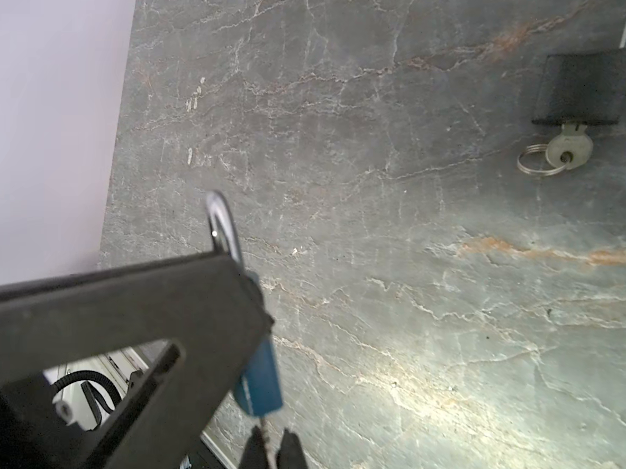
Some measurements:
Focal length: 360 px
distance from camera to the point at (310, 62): 275 mm
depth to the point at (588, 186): 186 mm
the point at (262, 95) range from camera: 301 mm
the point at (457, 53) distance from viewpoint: 218 mm
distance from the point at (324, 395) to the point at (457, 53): 223 mm
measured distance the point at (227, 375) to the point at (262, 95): 276 mm
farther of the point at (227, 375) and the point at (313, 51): the point at (313, 51)
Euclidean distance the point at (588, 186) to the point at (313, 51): 189 mm
